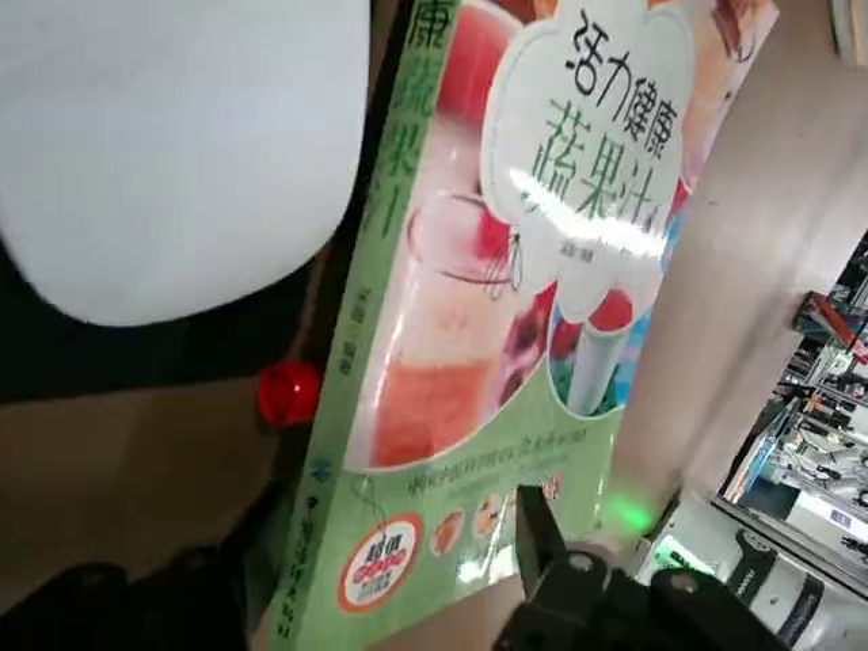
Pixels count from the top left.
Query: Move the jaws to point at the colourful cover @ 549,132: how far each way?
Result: right by 3.9 centimetres / up by 10.5 centimetres
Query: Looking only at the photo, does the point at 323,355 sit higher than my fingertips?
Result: yes
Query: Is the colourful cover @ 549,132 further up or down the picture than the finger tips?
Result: up
